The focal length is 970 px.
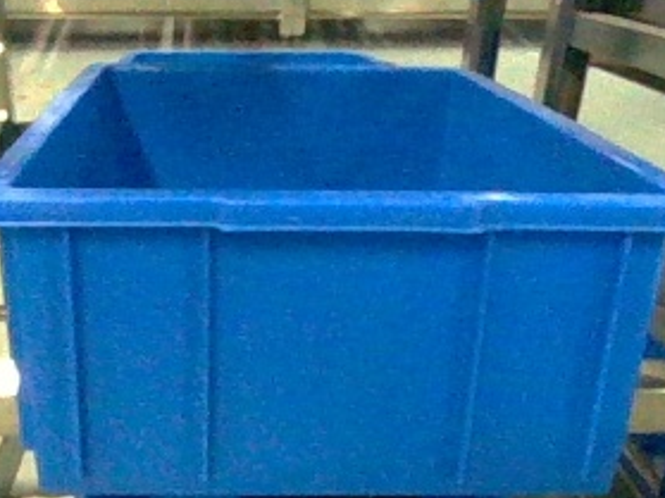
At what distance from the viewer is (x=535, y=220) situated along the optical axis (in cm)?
47.4

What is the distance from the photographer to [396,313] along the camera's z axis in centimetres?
49.1

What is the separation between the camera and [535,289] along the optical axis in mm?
497

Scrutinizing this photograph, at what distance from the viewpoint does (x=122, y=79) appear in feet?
2.950

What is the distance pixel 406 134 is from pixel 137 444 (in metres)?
0.518

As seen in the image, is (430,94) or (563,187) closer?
(563,187)

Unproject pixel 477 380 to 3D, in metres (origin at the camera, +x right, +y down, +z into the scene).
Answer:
(0.075, 0.069, 0.512)

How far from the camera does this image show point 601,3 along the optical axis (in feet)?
4.187

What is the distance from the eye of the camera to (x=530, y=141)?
0.720 meters

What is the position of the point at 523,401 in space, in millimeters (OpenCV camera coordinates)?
(100, 82, 521)

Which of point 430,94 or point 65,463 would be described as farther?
point 430,94

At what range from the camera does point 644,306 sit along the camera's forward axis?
0.515m

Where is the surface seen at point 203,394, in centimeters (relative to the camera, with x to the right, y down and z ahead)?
(-6.6, 7.5, 49.1)

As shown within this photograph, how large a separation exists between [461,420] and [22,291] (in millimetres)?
239

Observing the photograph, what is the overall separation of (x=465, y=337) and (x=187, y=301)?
144 millimetres

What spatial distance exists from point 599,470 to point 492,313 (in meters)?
0.122

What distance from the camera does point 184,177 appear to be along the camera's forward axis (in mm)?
928

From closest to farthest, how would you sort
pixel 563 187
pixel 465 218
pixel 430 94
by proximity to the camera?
1. pixel 465 218
2. pixel 563 187
3. pixel 430 94

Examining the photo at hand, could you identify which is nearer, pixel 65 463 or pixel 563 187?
pixel 65 463

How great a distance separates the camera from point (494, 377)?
0.514 meters

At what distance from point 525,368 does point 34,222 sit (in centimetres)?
26.1

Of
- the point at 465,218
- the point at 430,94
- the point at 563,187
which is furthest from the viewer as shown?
the point at 430,94
